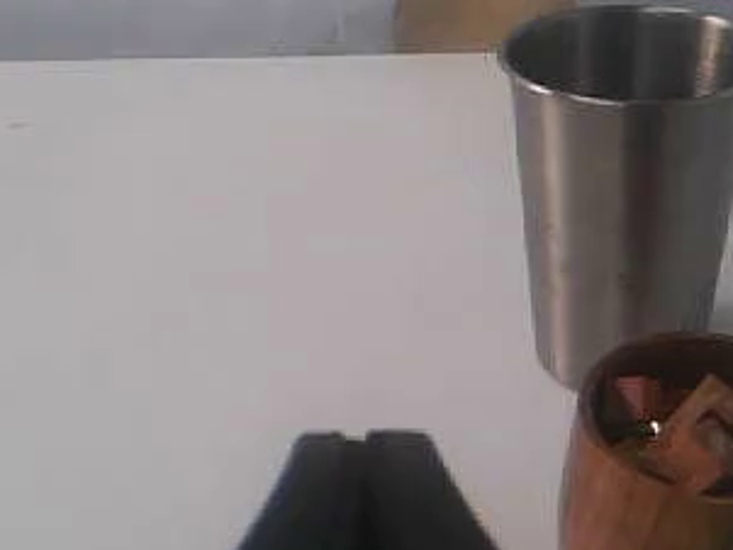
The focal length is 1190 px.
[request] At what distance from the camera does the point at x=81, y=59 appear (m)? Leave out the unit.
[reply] 0.814
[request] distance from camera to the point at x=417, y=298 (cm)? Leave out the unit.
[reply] 50.2
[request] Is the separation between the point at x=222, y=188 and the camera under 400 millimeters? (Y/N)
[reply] N.
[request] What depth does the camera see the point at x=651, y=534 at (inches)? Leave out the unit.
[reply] 11.4
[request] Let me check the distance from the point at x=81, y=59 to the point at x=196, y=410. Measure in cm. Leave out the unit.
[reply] 43.7
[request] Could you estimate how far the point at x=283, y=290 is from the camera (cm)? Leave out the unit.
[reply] 51.4
